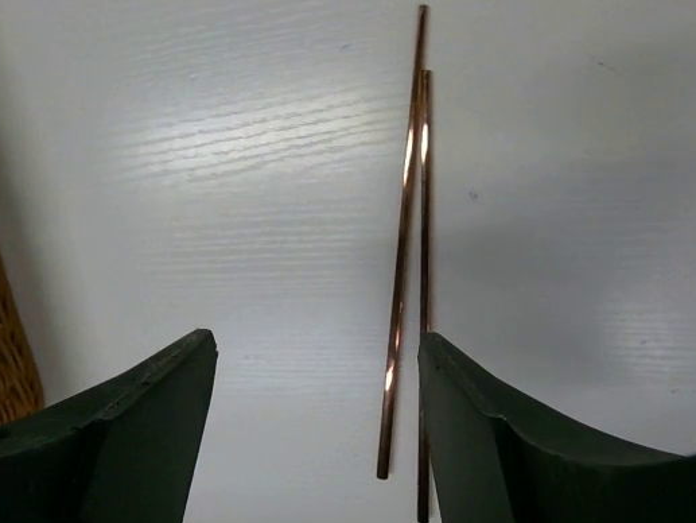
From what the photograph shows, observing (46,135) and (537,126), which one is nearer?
(537,126)

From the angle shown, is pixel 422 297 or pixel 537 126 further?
pixel 422 297

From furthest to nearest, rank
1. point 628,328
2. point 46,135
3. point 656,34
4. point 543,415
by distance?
point 46,135
point 628,328
point 656,34
point 543,415

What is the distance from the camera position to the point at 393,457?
0.915ft

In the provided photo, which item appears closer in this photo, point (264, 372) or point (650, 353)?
point (650, 353)

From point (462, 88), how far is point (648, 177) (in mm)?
86

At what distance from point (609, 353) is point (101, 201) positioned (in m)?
0.262

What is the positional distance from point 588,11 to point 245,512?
30.8cm

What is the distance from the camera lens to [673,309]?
23.4 cm

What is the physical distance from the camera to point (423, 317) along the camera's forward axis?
0.254 m

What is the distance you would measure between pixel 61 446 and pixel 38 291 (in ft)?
0.873

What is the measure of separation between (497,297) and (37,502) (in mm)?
215

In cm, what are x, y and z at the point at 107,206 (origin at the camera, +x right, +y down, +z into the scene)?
(-12.7, -2.9, 27.4)

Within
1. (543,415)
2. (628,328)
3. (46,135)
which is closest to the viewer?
(543,415)

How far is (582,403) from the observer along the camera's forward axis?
25.3 cm

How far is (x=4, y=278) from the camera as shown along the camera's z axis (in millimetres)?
294

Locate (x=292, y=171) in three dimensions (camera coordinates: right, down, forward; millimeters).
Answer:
(-26, -42, 251)

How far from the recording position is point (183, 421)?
0.120 m

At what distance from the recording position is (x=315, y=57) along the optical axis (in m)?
0.237

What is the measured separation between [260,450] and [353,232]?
137mm

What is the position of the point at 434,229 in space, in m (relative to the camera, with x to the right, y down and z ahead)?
(0.040, -0.014, 0.245)

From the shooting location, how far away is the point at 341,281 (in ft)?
0.853

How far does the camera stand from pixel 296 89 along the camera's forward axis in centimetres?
24.2
